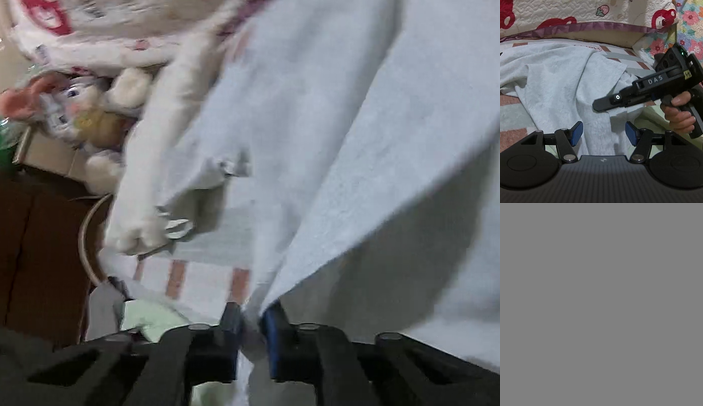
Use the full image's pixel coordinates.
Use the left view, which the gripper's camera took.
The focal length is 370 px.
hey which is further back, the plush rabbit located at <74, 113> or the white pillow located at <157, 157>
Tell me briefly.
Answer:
The plush rabbit, I'd say.
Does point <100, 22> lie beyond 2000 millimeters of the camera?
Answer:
no
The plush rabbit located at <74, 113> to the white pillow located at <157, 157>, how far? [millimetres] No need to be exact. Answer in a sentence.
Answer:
They're about 448 millimeters apart.
